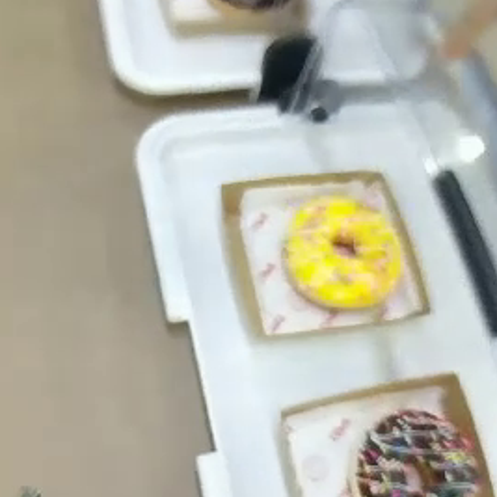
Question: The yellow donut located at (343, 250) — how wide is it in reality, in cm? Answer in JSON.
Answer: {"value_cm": 9.2}

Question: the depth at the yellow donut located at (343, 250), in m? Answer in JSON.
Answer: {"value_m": 0.503}

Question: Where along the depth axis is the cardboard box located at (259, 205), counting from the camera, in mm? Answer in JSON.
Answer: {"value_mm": 531}

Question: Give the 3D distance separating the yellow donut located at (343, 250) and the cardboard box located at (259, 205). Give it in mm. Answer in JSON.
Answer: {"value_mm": 78}

